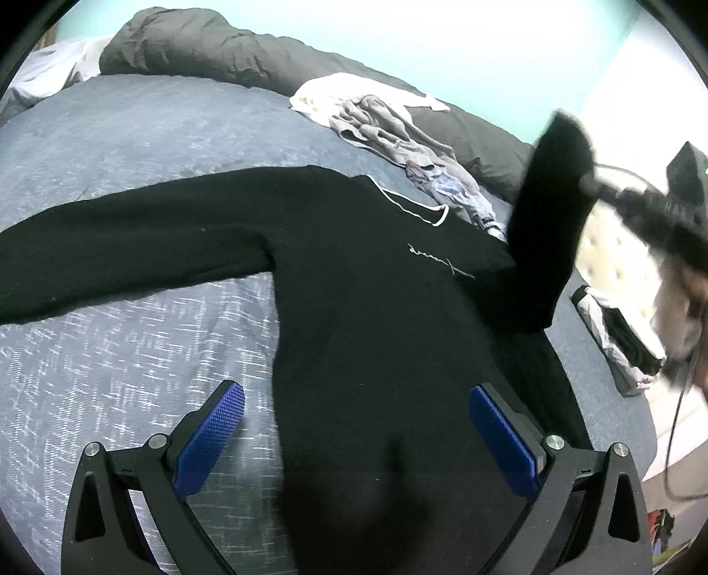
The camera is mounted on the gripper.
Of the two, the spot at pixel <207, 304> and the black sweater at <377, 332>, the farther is the black sweater at <377, 332>.
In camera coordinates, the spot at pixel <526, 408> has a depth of 247 mm.
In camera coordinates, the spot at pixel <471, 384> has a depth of 229 mm.
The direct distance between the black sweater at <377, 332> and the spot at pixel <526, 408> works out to 208 mm.
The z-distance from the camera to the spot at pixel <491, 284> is 382 mm.
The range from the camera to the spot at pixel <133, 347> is 127 mm.
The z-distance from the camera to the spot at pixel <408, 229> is 371 mm.
